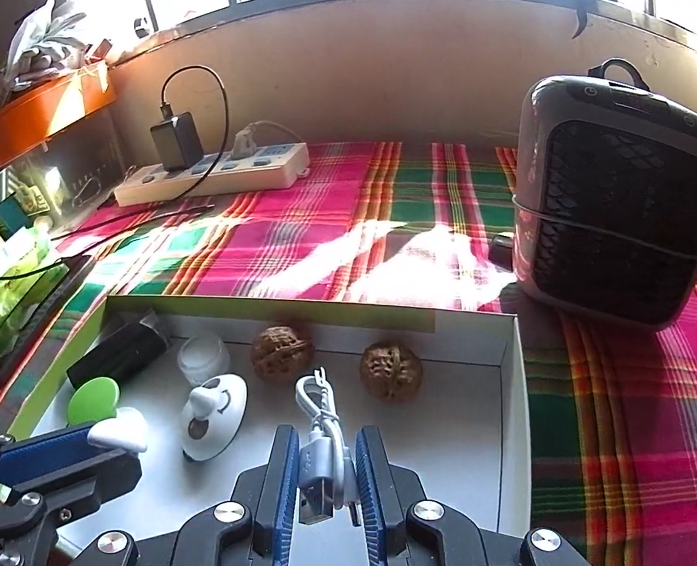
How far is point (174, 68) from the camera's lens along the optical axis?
1.554ft

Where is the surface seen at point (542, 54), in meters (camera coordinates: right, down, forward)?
(0.233, -0.283, 0.363)

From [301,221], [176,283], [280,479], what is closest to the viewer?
[280,479]

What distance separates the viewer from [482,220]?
11.57 inches

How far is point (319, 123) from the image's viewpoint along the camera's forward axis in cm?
49.2

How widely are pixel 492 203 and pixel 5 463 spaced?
0.37 metres

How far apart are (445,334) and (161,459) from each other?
149 millimetres

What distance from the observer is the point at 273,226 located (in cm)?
31.1

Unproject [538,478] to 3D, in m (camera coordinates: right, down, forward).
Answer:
(0.082, 0.078, 0.133)

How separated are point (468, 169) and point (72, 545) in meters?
0.43

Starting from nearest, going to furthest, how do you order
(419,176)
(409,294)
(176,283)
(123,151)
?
(409,294) < (176,283) < (419,176) < (123,151)

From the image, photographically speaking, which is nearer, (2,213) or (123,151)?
(2,213)

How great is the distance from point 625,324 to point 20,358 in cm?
43.3

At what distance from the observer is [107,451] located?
118 millimetres

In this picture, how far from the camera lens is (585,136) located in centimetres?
14.2

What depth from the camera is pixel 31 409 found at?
149 mm

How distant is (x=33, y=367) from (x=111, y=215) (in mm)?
261

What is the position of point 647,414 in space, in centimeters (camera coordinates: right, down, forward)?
(15.4, 5.8, 14.4)

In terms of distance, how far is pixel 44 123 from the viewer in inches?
14.34

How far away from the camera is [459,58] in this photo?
15.69 inches

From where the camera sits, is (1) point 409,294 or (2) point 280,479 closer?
(2) point 280,479

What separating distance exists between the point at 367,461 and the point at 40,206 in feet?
2.03

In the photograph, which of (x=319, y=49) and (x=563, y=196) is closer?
(x=563, y=196)
